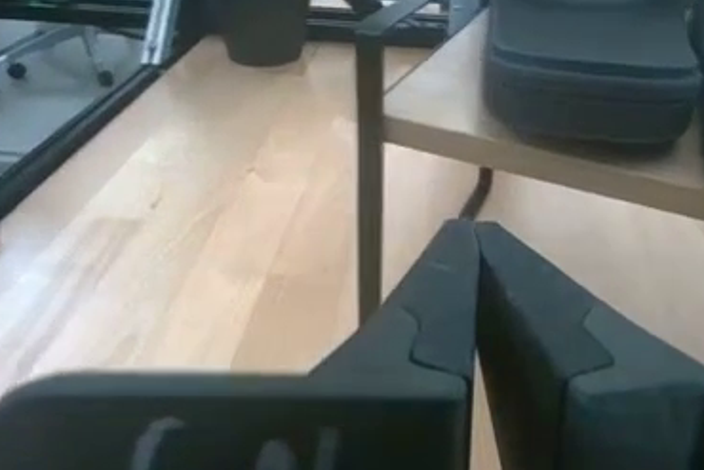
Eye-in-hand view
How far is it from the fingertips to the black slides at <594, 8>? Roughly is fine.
About 0.19 metres.
